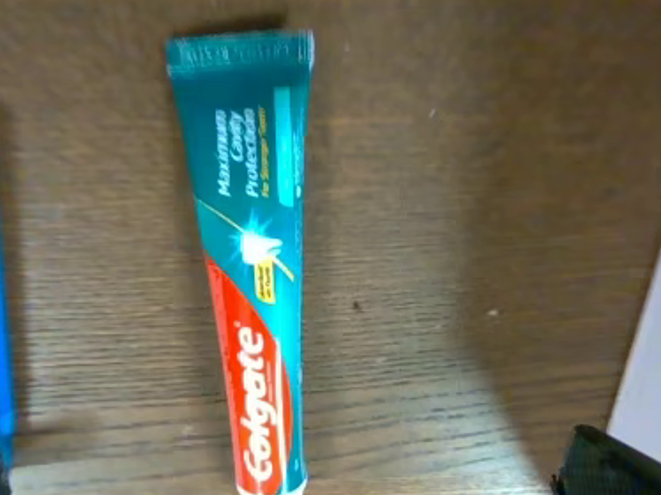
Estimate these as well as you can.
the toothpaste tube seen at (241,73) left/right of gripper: left
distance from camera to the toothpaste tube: 5 inches
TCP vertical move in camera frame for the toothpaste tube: up
